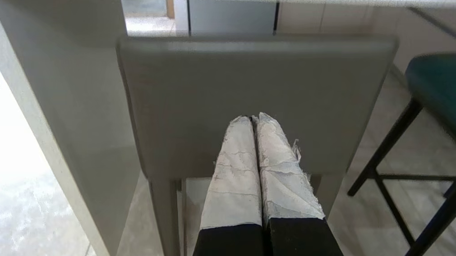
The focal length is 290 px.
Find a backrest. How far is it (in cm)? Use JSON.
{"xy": [307, 79], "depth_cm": 38.8}
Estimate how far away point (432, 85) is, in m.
0.69
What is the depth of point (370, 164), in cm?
101.8
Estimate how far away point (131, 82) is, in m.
0.37
